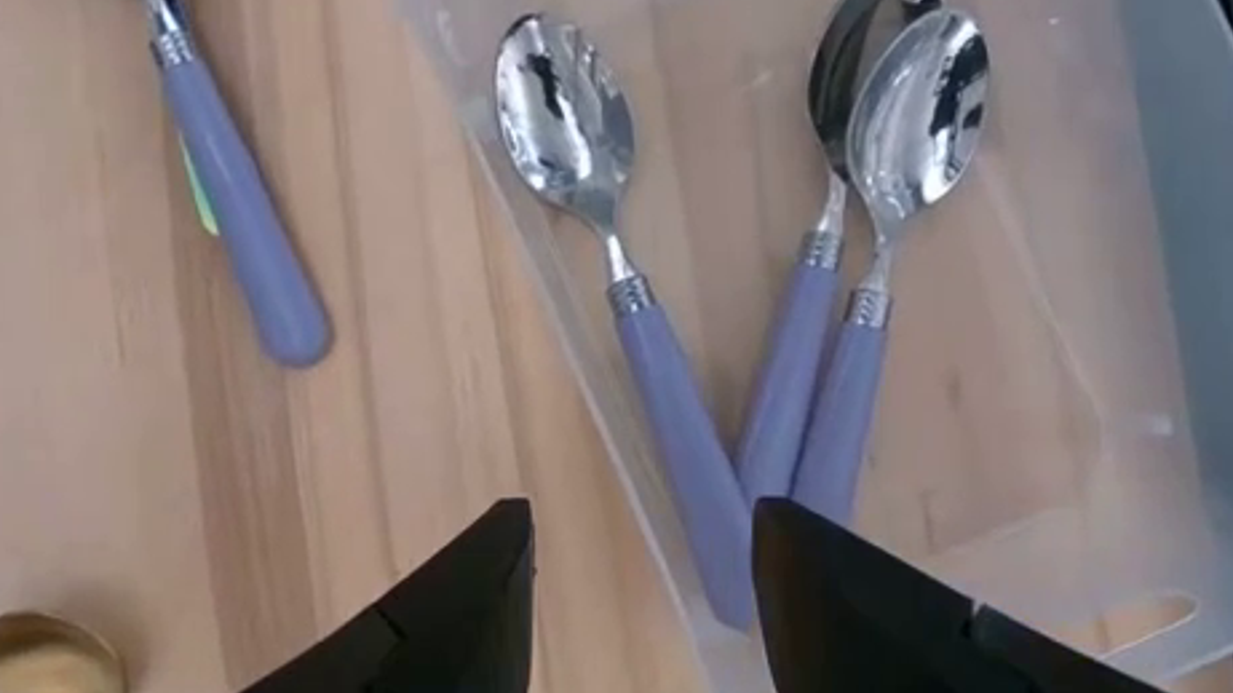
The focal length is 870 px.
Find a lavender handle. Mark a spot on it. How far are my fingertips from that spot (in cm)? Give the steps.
Where the fingertips would meet: pixel (657, 525), depth ≈ 10.9 cm
Lavender handle: pixel (292, 325), depth ≈ 23.5 cm
Forward = object depth - fingertip depth = 23.5 - 10.9 = 12.6 cm
Right of the fingertips ≈ -8.7 cm
Down from the fingertips ≈ -3.3 cm
Straight-line distance = √(forward² + right² + down²) = √(12.6² + (-8.7)² + (-3.3)²) = 15.7 cm
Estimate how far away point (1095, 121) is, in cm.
23.9
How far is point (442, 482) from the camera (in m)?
0.239
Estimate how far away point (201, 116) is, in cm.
23.2
